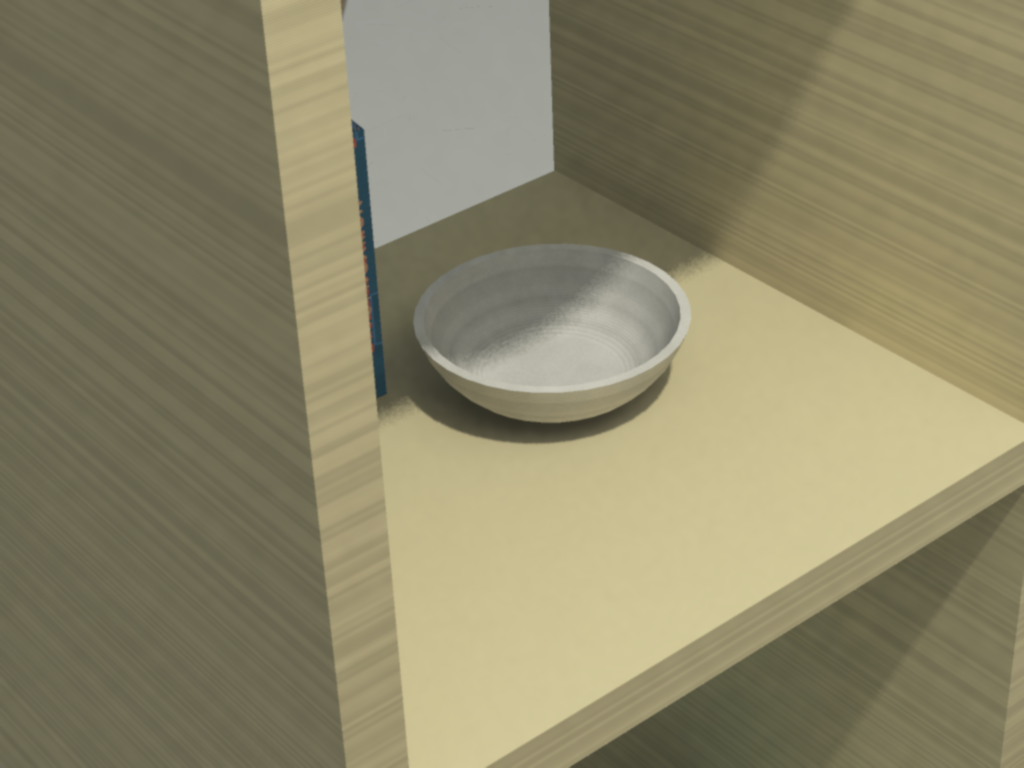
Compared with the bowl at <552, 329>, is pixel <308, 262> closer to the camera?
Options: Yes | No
Yes
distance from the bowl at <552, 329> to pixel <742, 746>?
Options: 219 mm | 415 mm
219 mm
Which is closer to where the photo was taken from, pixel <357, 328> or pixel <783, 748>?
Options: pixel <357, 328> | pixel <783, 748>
pixel <357, 328>
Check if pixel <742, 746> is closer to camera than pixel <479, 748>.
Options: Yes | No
No
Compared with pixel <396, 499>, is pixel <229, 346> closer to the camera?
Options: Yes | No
Yes
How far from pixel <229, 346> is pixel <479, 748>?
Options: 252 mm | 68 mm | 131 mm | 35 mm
131 mm
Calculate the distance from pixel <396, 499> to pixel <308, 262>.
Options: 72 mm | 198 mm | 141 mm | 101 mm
198 mm
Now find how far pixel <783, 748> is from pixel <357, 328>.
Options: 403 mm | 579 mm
403 mm
